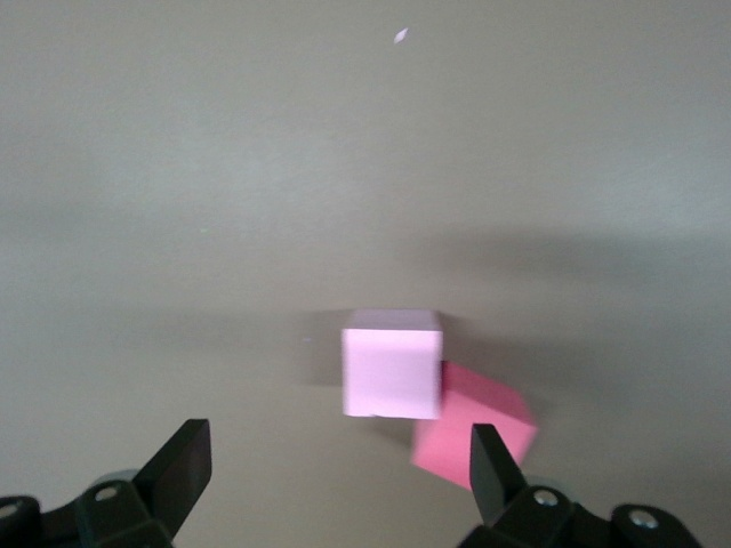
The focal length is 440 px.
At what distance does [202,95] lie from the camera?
332 mm

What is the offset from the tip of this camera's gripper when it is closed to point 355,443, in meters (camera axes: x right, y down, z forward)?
(-0.001, 0.073, 0.197)

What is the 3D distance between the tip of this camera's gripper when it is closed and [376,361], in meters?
0.12

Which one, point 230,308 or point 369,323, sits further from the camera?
point 230,308

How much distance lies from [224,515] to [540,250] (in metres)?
0.34

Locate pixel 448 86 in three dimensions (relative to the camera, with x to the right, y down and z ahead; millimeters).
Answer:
(57, -138, 315)

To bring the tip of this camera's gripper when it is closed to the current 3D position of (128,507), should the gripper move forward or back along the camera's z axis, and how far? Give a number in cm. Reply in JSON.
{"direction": "back", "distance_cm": 6.5}

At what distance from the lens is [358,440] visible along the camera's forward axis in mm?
361

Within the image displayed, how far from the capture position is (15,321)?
375 millimetres

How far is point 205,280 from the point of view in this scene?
1.159 feet

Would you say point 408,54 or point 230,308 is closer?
point 408,54

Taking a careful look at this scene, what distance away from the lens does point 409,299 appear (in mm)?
340

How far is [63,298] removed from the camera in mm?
367

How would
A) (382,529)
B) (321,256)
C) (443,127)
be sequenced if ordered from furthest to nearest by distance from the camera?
(382,529), (321,256), (443,127)

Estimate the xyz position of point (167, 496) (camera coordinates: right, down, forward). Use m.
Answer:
(-0.055, 0.059, 0.119)

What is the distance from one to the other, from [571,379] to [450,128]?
0.21m

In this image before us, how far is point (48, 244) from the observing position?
36.1 cm

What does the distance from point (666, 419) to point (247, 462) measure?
0.34 meters

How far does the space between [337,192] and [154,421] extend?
0.820ft

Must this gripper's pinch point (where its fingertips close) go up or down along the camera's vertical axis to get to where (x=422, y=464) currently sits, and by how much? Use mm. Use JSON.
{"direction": "down", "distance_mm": 63}

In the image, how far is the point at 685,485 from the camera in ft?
1.11

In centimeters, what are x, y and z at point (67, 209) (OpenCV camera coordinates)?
(-24.4, -5.6, 35.5)

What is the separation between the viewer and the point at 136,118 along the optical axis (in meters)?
0.34

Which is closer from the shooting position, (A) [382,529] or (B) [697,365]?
(B) [697,365]

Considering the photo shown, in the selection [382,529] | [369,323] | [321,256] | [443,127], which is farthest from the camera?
[382,529]

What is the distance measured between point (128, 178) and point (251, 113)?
11.3cm

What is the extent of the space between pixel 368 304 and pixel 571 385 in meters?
0.17
